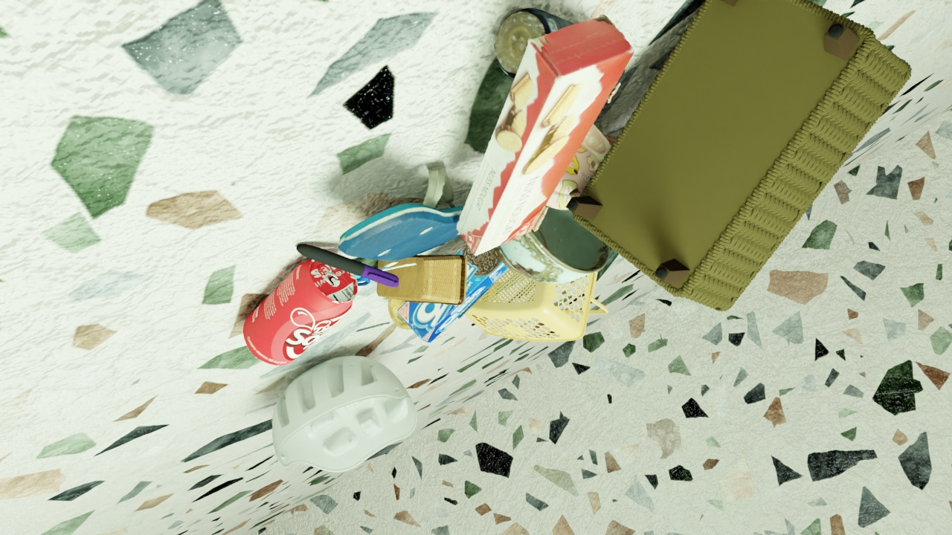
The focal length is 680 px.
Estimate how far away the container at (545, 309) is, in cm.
103.3
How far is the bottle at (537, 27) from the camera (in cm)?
58.7
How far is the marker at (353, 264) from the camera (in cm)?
74.7
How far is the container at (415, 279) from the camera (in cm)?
85.1
